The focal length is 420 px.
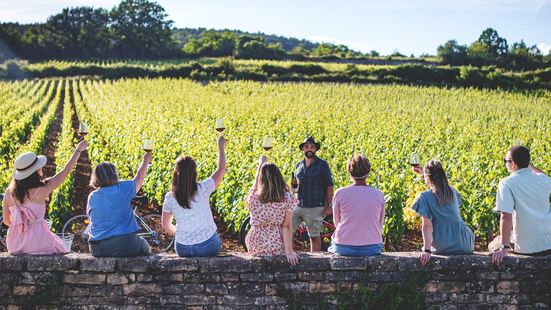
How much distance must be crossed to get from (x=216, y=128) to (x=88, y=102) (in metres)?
22.2

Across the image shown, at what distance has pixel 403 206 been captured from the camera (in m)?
7.36

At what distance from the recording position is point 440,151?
11758 millimetres

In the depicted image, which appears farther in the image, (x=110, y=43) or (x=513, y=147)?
(x=110, y=43)

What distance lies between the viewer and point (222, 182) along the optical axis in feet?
24.5

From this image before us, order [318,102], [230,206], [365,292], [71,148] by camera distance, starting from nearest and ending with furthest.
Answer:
[365,292], [230,206], [71,148], [318,102]

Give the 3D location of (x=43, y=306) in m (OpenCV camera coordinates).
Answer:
(-2.10, 1.37, 3.84)

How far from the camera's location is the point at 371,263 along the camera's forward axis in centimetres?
391

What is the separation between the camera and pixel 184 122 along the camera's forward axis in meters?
14.7

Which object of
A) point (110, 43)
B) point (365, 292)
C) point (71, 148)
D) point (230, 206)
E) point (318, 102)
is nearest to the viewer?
point (365, 292)

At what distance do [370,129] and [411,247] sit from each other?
908 centimetres

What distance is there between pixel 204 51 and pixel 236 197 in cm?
7039

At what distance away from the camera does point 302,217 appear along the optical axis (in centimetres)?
529

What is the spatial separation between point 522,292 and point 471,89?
3718cm

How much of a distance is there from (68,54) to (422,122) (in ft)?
228

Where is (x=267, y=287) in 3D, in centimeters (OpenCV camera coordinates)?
(-7, 121, 390)

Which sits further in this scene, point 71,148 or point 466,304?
point 71,148

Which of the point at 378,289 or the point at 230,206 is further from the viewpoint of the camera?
the point at 230,206

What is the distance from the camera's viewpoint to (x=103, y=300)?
3922 millimetres

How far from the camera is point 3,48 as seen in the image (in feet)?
223

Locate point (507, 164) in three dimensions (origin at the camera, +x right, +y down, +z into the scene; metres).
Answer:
(2.24, 0.09, 4.09)

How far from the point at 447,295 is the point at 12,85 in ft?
142

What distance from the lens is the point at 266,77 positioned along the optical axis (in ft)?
141
